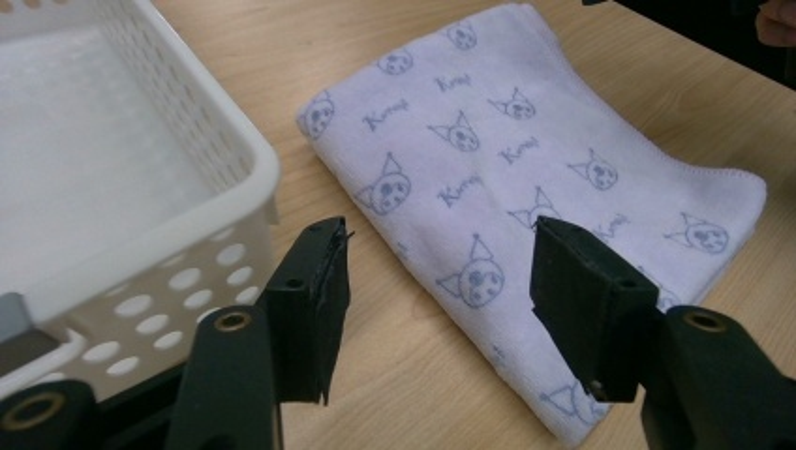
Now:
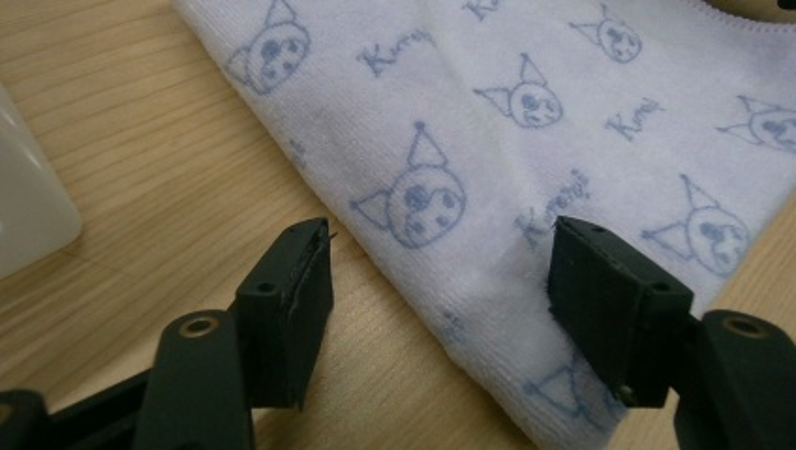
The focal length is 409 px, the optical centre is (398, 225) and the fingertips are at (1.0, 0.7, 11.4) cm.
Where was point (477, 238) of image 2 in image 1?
[512, 301]
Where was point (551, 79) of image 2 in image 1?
[555, 203]
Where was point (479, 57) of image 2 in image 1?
[510, 189]
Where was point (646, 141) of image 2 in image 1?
[617, 243]
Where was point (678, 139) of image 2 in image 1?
[638, 242]
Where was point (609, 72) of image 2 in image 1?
[594, 196]
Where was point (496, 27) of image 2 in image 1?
[520, 169]
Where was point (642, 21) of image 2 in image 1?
[618, 160]
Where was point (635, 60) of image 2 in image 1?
[612, 188]
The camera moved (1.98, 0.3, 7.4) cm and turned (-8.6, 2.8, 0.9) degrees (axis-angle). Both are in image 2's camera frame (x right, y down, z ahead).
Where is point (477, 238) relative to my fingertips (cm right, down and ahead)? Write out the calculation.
In image 1: (512, 301)
Lens distortion: small
With the camera's turn undone = (512, 301) rotated by (8.6, -2.8, -0.9) degrees = (490, 237)
Shift in x = 490 - 477 = 13 px
Pixels from centre = 490 - 398 = 92 px
Depth = (focal length · move right - pixels from centre · move ahead) / shift = (409 · 1.98 - 92 · 7.4) / 13 = (809.82 - 680.8) / 13 = 129.02 / 13 = 9.9 cm
Right of the camera = (x - centre x) · depth / focal length = (477 - 398) · 9.9 / 409 = 1.9 cm
Down from the camera = (y - centre y) · depth / focal length = (238 - 225) · 9.9 / 409 = 0.3 cm
From the fingertips = (right, down, depth) - fingertips = (1.9, 0.3, 9.9) - (1.0, 0.7, 11.4) = (0.9, -0.4, -1.5) cm
If I closed now, would that point be between the fingertips? yes
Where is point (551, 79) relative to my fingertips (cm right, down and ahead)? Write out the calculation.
In image 1: (555, 203)
Lens distortion: small
With the camera's turn undone = (555, 203) rotated by (8.6, -2.8, -0.9) degrees = (534, 139)
Shift in y = 139 - 79 = 60 px
Pixels from centre = 139 - 225 = -86 px
Depth = (focal length · move down - pixels from centre · move ahead) / shift = (409 · 0.3 - (-86) · 7.4) / 60 = (122.7 - (-636.4)) / 60 = 759.1 / 60 = 12.7 cm
Right of the camera = (x - centre x) · depth / focal length = (551 - 398) · 12.7 / 409 = 4.8 cm
Down from the camera = (y - centre y) · depth / focal length = (79 - 225) · 12.7 / 409 = -4.5 cm
From the fingertips = (right, down, depth) - fingertips = (4.8, -4.5, 12.7) - (1.0, 0.7, 11.4) = (3.8, -5.2, 1.3) cm
If I closed now, would that point be between the fingertips? no
